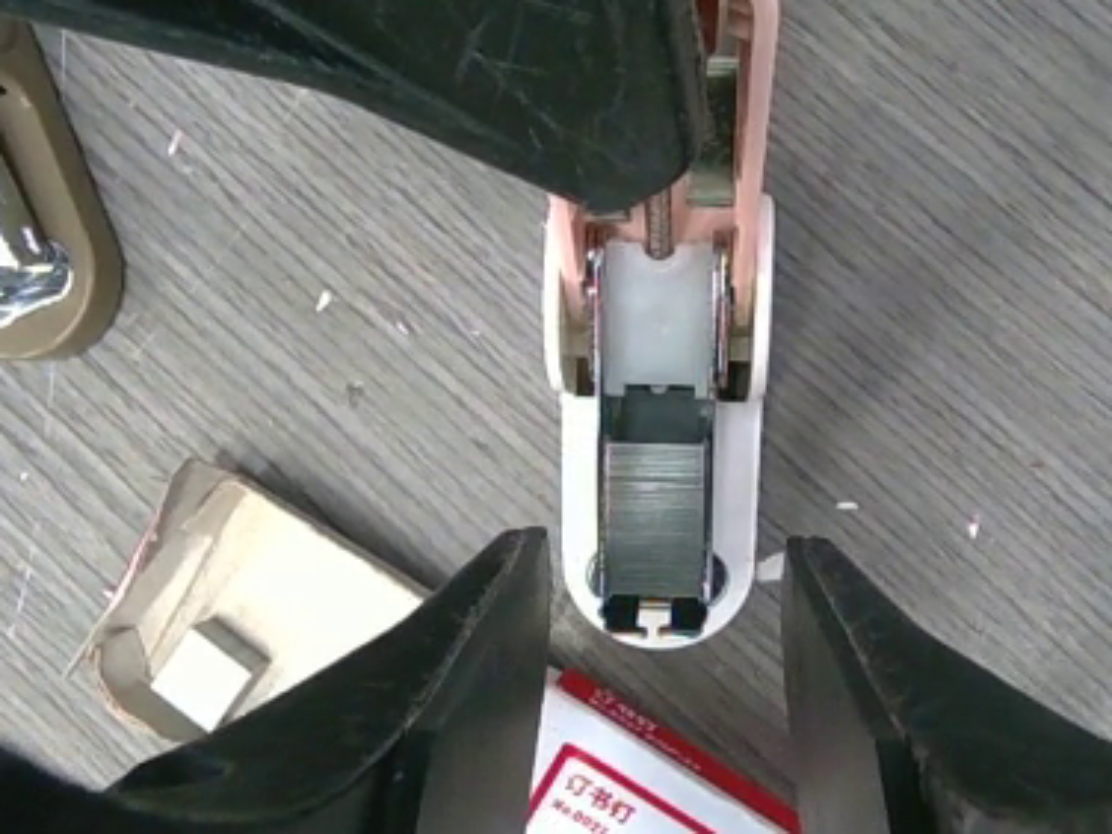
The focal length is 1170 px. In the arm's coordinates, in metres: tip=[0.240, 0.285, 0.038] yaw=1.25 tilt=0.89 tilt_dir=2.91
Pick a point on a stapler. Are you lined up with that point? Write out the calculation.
Stapler: at (669, 332)
Spot straight below the gripper: (662, 560)
Offset right in the picture ≈ 0.002 m
Offset up in the picture ≈ 0.028 m
Picture right, in the arm's axes = (cos(yaw), sin(yaw)) = (cos(1.25), sin(1.25)) = (0.315, 0.949)
Picture up, in the arm's axes = (-sin(yaw), cos(yaw)) = (-0.949, 0.315)
Move = offset right × picture right + offset up × picture up = 0.002 × (0.315, 0.949) + 0.028 × (-0.949, 0.315) = (-0.026, 0.011) m
New position = tip + move = (0.240, 0.285) + (-0.026, 0.011) = (0.214, 0.296) m
Length of the move = √((-0.026)² + 0.011²) = 0.028 m
Lined up (within 0.02 m)? 0.028 ≥ 0.02, so no
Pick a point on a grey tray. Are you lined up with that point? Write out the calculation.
Grey tray: at (238, 622)
Spot straight below the gripper: (662, 560)
Offset right in the picture ≈ -0.068 m
Offset up in the picture ≈ -0.013 m
Picture right, in the arm's axes = (cos(yaw), sin(yaw)) = (cos(1.25), sin(1.25)) = (0.315, 0.949)
Picture up, in the arm's axes = (-sin(yaw), cos(yaw)) = (-0.949, 0.315)
Move = offset right × picture right + offset up × picture up = -0.068 × (0.315, 0.949) + (-0.013) × (-0.949, 0.315) = (-0.009, -0.069) m
New position = tip + move = (0.240, 0.285) + (-0.009, -0.069) = (0.231, 0.216) m
Length of the move = √((-0.009)² + (-0.069)²) = 0.070 m
Lined up (within 0.02 m)? 0.070 ≥ 0.02, so no
